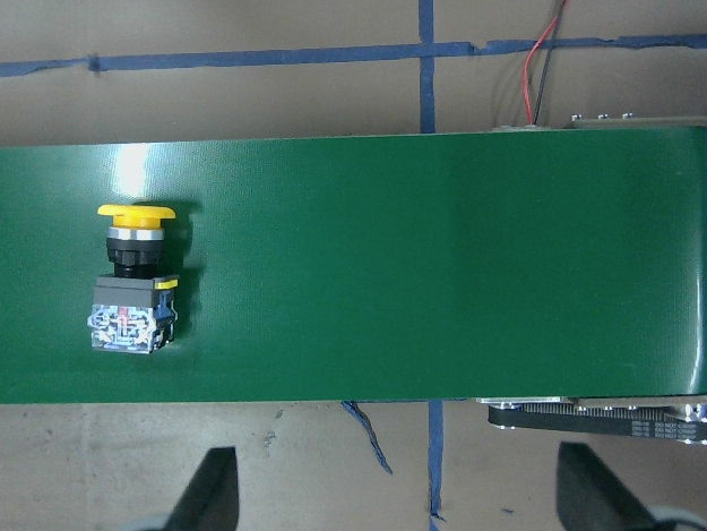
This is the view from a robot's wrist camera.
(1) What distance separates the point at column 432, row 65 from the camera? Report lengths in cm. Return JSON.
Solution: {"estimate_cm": 36.6}
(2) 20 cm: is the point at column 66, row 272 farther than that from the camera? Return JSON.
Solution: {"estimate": true}
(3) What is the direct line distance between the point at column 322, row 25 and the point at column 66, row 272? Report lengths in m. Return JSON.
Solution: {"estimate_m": 0.234}
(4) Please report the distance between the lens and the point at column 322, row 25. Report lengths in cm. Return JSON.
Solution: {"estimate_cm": 36.9}
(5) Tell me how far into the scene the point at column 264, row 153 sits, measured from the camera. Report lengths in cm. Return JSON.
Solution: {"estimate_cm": 30.3}
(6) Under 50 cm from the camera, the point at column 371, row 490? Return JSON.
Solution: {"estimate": true}
